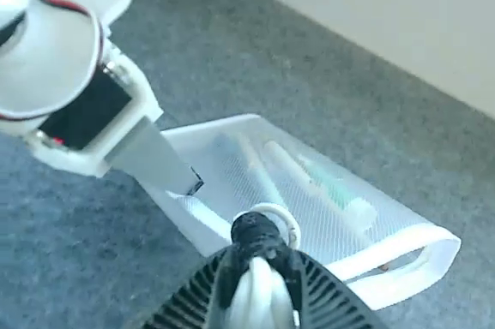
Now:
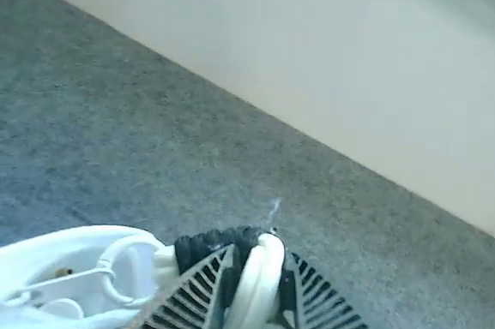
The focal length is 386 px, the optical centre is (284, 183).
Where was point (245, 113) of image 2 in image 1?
[314, 31]
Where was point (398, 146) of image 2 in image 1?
[477, 61]
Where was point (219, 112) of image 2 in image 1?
[287, 29]
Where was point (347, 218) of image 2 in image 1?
[419, 134]
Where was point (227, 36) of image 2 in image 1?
out of view
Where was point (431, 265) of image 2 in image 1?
out of view
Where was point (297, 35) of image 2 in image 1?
out of view
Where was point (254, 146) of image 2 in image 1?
[323, 61]
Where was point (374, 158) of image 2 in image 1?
[448, 77]
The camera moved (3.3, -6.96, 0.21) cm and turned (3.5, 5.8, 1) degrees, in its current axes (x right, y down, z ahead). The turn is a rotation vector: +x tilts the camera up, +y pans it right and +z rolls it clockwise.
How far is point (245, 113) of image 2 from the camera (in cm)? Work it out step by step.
Same point in image 1: (314, 31)
Lens distortion: small
Without the rotation = (314, 31) rotated by (-3.5, -5.8, -1) degrees = (272, 58)
Disparity in y = 58 - 113 = -55 px
Pixels from centre = 58 - 183 = -125 px
Depth = (focal length × move down - pixels from centre × move ahead) / disparity = (386 × (-6.96) - (-125) × 0.21) / (-55) = (-2686.56 - (-26.25)) / (-55) = -2660.31 / (-55) = 48.4 cm
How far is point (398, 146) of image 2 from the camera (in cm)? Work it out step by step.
Same point in image 1: (477, 61)
Lens distortion: small
Without the rotation = (477, 61) rotated by (-3.5, -5.8, -1) degrees = (426, 88)
Disparity in y = 88 - 146 = -58 px
Pixels from centre = 88 - 183 = -95 px
Depth = (focal length × move down - pixels from centre × move ahead) / disparity = (386 × (-6.96) - (-95) × 0.21) / (-58) = (-2686.56 - (-19.95)) / (-58) = -2666.61 / (-58) = 46.0 cm
